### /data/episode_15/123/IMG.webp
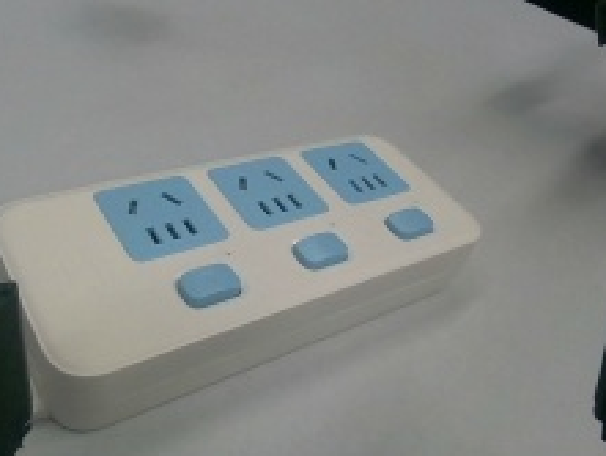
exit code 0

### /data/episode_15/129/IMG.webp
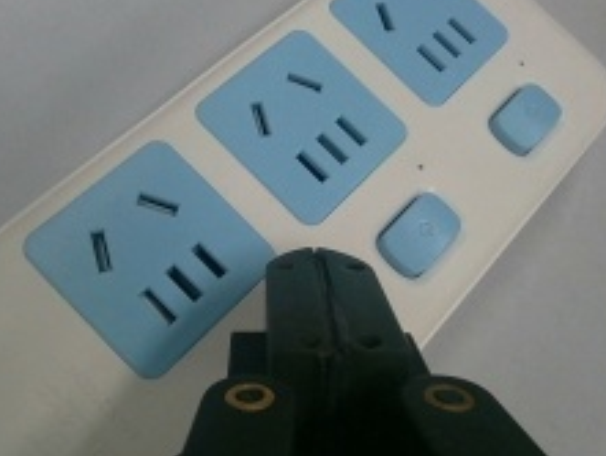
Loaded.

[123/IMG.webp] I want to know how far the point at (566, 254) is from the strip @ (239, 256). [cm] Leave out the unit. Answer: 17.3
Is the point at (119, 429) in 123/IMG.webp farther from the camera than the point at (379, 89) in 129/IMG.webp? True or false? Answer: True.
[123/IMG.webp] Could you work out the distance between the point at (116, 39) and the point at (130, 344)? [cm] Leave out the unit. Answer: 23.1
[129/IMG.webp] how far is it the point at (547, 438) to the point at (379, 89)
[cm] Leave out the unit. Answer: 9.5
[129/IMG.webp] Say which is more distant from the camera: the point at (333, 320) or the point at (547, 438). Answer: point at (547, 438)
